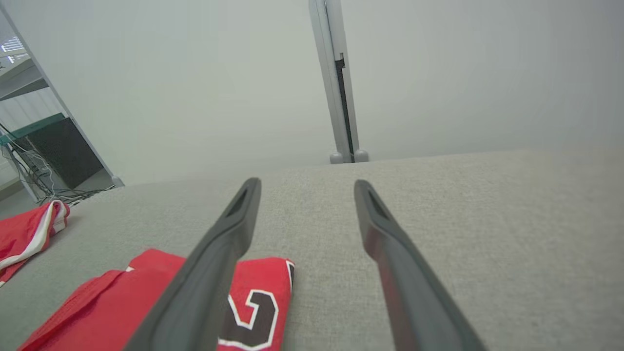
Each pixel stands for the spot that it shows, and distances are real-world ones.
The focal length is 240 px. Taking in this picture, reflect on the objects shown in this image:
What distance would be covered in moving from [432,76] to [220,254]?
1.950 ft

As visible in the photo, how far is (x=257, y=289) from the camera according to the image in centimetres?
17.6

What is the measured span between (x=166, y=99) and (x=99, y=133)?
1.289 ft

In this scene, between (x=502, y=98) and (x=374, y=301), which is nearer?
(x=374, y=301)

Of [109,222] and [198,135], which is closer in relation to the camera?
[109,222]

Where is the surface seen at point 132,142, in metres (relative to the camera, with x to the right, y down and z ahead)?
(-0.647, -0.106, 0.850)

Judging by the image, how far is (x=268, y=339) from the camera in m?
0.153

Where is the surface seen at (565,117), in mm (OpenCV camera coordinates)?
(565, -120, 500)

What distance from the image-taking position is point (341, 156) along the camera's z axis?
2.231 feet

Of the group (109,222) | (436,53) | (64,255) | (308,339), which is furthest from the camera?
(436,53)

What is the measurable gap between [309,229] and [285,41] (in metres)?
0.477

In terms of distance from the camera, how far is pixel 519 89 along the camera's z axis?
49.7 cm

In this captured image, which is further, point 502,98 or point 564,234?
point 502,98

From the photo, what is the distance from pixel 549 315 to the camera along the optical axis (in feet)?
0.480

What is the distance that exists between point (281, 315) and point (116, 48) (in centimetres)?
86.7

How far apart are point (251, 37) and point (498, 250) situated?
61.8 cm

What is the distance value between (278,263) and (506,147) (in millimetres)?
636

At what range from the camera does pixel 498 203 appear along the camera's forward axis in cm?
23.9

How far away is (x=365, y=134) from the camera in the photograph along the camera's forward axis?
2.088ft

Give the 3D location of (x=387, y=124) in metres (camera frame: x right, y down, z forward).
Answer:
(0.198, -0.121, 0.609)

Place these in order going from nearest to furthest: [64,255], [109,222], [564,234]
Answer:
[564,234] < [64,255] < [109,222]

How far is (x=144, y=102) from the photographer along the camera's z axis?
74.4 cm

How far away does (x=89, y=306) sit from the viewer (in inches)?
7.76
